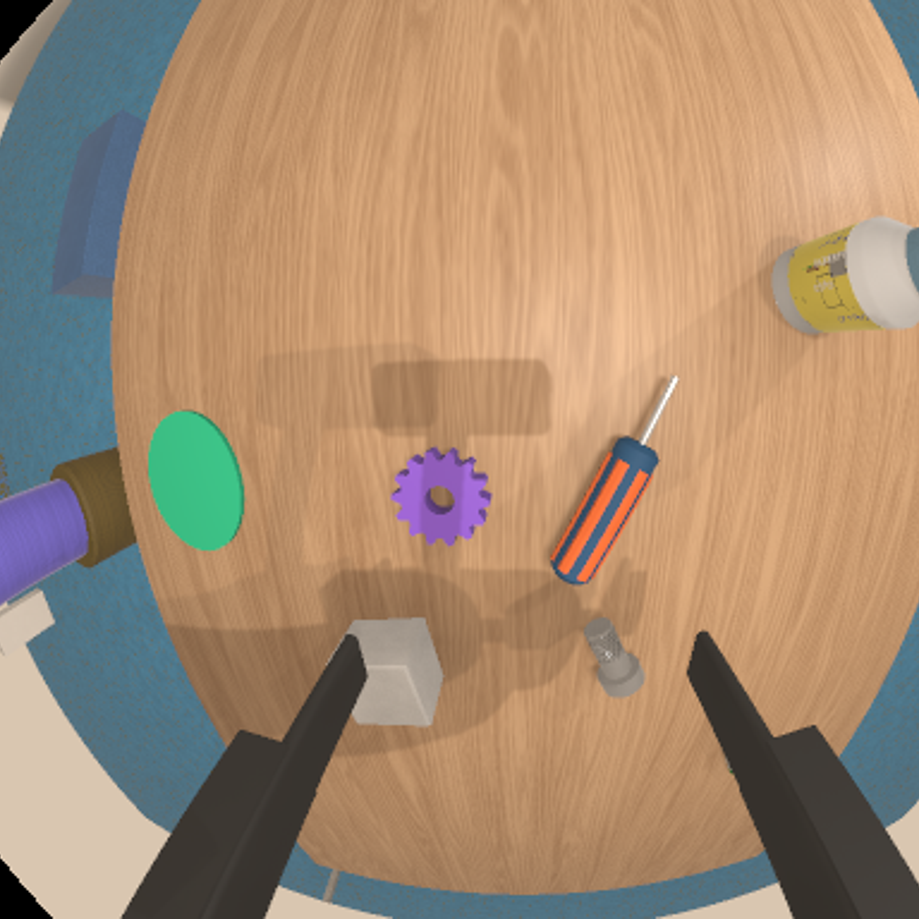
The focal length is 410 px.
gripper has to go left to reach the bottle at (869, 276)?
No
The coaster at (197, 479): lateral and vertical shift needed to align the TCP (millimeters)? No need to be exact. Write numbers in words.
Left one hundred ninety-four millimetres, up thirty-five millimetres
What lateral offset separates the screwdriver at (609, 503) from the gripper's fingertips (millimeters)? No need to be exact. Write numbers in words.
Right thirty-five millimetres
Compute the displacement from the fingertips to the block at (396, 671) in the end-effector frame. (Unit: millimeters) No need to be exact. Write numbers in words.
Left sixty millimetres, down forty-four millimetres, forward forty millimetres
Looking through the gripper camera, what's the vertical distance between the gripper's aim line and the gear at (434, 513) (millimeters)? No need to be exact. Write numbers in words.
Up twenty-four millimetres
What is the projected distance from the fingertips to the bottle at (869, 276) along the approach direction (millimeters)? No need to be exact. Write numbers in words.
Sixteen millimetres
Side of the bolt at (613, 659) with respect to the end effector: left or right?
Right
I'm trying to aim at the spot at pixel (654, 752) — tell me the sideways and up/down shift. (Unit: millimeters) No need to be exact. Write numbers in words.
Right ninety-five millimetres, down one hundred seventy-four millimetres
